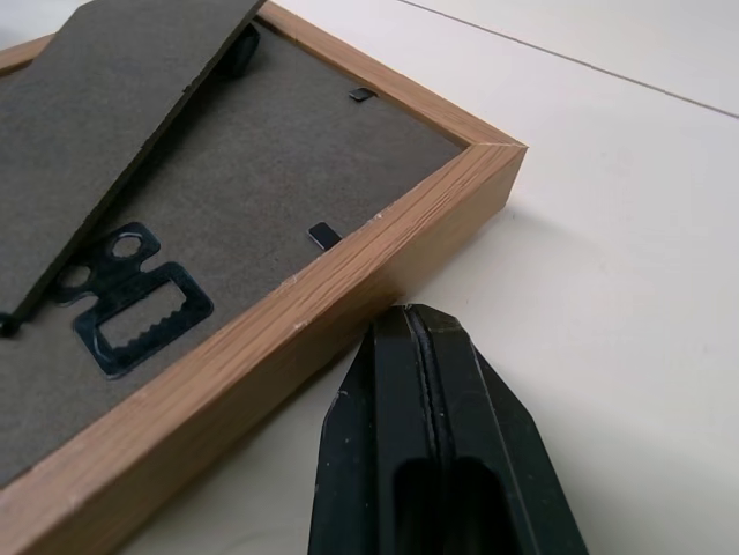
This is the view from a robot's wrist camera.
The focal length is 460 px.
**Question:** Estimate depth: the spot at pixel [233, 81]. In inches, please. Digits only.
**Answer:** 5.1

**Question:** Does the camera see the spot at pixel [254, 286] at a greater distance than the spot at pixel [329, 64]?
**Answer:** nope

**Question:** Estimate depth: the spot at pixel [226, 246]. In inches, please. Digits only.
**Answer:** 3.8

